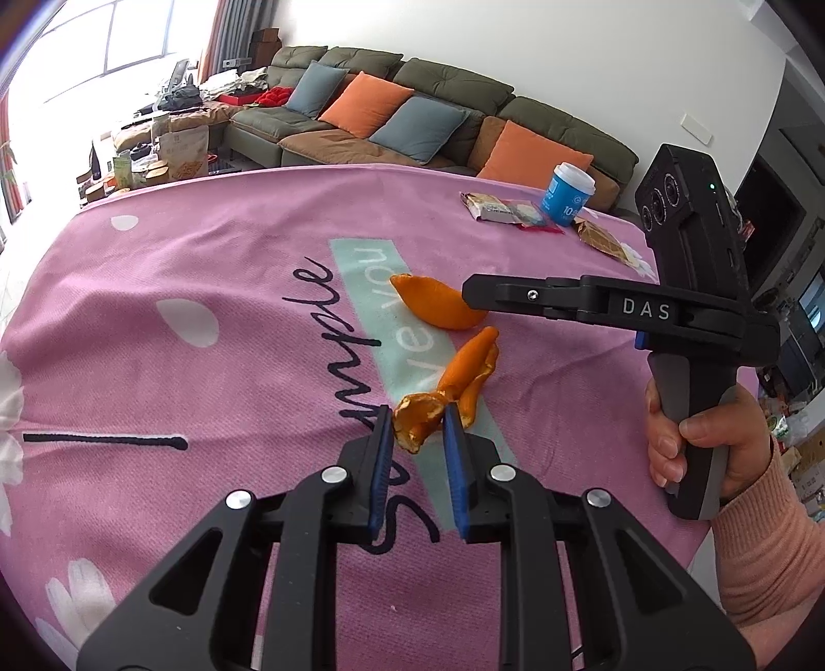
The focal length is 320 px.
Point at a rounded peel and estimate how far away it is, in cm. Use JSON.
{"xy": [436, 305], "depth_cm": 17.5}
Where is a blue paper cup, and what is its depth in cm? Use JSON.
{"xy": [567, 194], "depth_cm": 32.1}
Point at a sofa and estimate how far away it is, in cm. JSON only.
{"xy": [456, 82], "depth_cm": 115.6}
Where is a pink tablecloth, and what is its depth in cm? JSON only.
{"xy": [207, 269], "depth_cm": 15.2}
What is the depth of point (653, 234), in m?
0.148
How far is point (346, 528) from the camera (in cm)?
6.1
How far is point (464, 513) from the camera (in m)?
0.065
